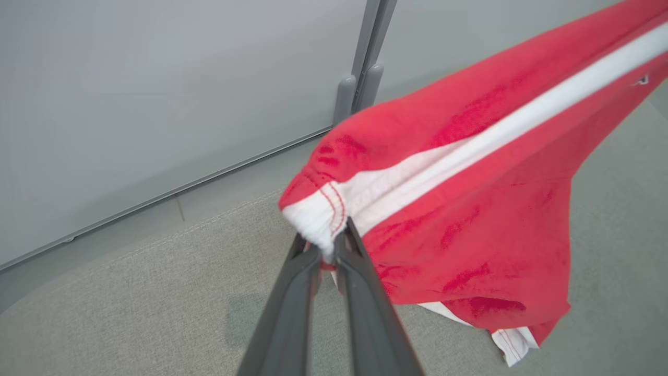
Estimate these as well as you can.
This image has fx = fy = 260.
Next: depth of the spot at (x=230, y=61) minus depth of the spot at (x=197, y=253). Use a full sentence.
From the camera, the spot at (x=230, y=61) is more distant than the spot at (x=197, y=253) by 64 mm.
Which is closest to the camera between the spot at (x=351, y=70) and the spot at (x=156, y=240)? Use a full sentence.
Of the two, the spot at (x=351, y=70) and the spot at (x=156, y=240), the one nearest the camera is the spot at (x=156, y=240).
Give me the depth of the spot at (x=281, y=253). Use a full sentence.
The spot at (x=281, y=253) appears at a camera distance of 292 mm.
